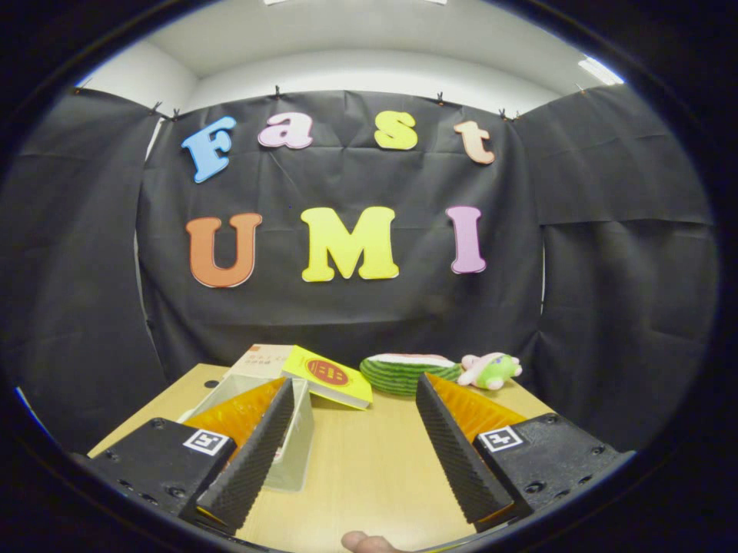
[INFO] farther from lens, the watermelon-slice toy at (x=406, y=372) or the point at (x=228, y=332): point at (x=228, y=332)
[INFO] the small plush toy at (x=490, y=370) depth from viewpoint (cm): 61.0
[INFO] depth reading for the pale carton at (x=260, y=361) (cm): 65.6
[INFO] camera range to the yellow booklet at (x=329, y=378) (cm): 61.5
[INFO] range to the point at (x=174, y=229) (cm): 78.5
